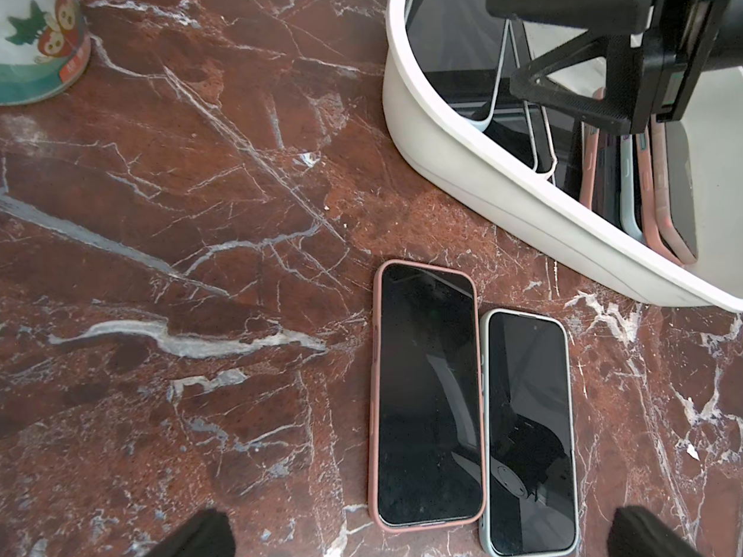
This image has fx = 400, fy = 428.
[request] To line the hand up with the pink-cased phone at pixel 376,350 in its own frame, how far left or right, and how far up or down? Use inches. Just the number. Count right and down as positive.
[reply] [-1.0, 1.8]
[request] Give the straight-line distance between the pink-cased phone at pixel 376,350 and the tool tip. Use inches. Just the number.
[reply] 5.9
